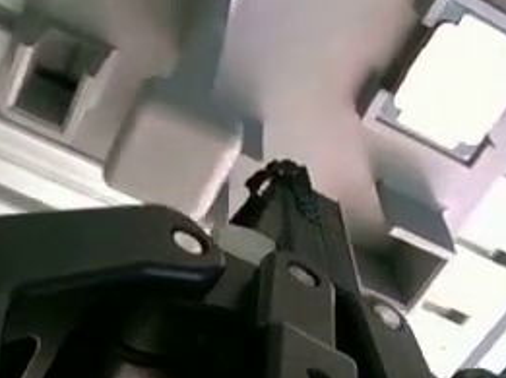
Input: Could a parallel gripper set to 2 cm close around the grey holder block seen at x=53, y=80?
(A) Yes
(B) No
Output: B
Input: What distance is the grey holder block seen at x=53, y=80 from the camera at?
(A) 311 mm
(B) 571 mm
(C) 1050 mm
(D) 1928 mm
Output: A
